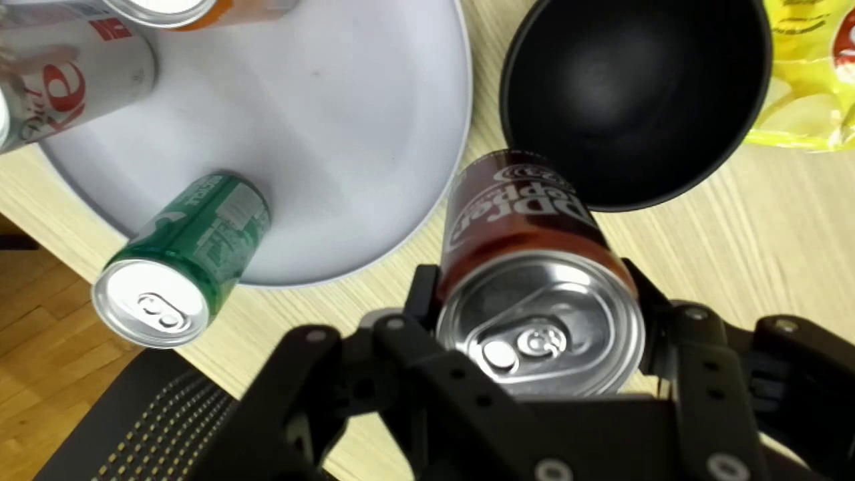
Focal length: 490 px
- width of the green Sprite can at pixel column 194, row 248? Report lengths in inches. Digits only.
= 2.2
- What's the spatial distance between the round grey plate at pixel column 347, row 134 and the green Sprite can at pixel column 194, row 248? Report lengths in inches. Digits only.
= 4.4
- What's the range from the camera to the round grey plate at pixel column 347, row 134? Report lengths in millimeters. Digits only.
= 299
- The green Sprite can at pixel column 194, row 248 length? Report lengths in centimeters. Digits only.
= 11.1
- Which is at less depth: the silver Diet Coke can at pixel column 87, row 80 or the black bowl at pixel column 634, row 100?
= silver Diet Coke can
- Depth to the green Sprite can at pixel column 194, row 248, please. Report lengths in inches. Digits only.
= 9.5
